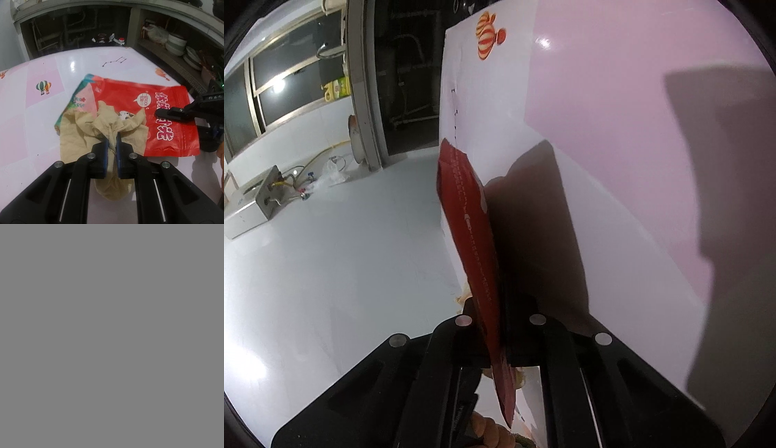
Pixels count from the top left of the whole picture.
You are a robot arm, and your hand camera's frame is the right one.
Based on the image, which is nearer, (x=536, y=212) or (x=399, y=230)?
(x=536, y=212)

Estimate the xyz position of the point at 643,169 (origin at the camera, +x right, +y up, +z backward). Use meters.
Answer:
(0.032, 0.013, -0.037)

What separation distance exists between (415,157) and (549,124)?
3.636 feet

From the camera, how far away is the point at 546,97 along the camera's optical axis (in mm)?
60

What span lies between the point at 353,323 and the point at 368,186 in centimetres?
62.8

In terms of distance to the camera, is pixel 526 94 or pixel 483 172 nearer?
pixel 526 94

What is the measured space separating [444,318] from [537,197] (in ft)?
1.75

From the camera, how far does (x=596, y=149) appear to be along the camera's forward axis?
49mm

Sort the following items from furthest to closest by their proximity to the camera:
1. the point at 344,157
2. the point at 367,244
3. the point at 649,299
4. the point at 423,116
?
the point at 423,116, the point at 344,157, the point at 367,244, the point at 649,299

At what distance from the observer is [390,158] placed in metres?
0.95

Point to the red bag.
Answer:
(465, 207)

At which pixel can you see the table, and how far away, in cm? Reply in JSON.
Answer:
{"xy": [603, 103], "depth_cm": 4.1}

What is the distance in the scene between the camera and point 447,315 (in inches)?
21.05

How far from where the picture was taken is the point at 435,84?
1078 millimetres

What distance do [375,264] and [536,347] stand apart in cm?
67.8

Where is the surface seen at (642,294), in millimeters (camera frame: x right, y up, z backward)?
(37, -17, -43)

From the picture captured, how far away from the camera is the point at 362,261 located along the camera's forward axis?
599 mm

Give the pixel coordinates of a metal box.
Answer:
(255, 200)

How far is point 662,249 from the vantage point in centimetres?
3.6

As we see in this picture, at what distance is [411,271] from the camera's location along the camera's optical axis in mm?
610
